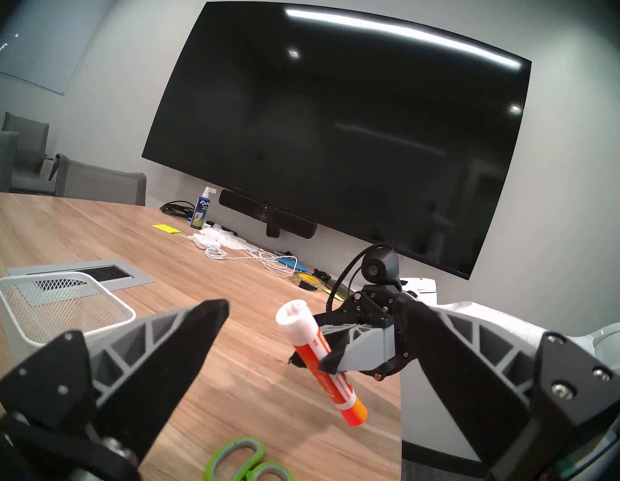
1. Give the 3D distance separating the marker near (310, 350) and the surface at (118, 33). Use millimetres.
2561 mm
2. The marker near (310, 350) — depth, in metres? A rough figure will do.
0.14 m
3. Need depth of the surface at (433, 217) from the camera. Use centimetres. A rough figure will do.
94 cm
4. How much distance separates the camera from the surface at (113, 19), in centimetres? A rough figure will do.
151 cm
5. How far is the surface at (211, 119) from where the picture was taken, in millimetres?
1164 mm
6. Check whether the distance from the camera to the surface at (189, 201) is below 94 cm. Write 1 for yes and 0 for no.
0
